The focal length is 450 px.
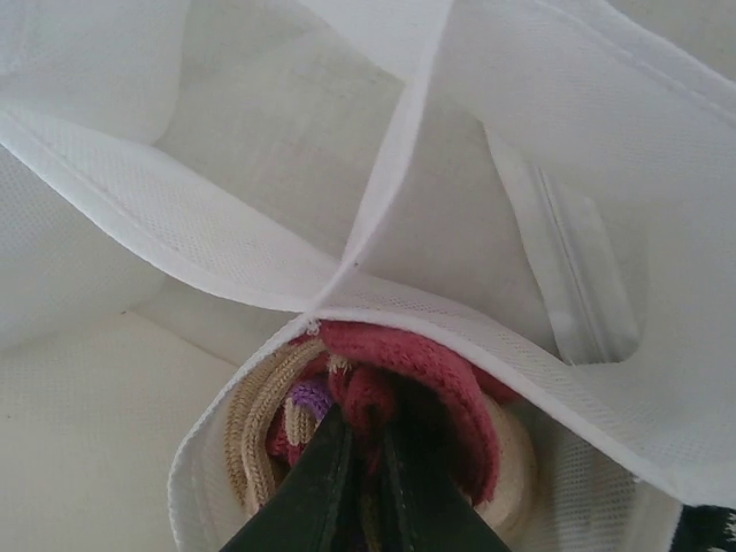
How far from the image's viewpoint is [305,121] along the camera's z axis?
15.4 cm

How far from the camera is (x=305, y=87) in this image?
153 mm

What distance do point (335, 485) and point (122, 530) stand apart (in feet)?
0.56

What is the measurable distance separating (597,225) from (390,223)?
0.07m

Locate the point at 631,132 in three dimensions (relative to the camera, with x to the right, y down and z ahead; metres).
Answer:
(0.086, -0.045, 0.145)

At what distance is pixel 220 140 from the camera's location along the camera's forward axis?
0.515 feet

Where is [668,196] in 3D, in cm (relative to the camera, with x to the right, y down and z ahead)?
(9.9, -2.5, 14.7)

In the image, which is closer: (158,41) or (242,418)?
(242,418)

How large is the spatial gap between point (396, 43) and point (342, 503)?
13.6cm

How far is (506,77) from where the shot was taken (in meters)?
0.15

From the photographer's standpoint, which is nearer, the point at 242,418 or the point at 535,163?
the point at 242,418

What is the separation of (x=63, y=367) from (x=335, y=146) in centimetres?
13.5

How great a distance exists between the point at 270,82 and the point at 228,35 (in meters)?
0.02

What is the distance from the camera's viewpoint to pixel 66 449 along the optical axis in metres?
0.18

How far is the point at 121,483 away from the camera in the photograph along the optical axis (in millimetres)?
180

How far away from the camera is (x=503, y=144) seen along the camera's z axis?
0.501 feet

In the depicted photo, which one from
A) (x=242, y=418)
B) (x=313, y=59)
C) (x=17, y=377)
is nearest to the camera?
(x=242, y=418)

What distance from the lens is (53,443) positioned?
18.0 centimetres

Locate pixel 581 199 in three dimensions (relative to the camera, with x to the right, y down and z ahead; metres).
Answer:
(0.072, -0.025, 0.151)

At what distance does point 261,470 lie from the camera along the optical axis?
3.67 inches

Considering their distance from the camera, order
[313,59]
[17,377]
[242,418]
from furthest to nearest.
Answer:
[17,377] → [313,59] → [242,418]

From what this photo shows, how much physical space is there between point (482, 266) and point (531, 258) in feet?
0.06
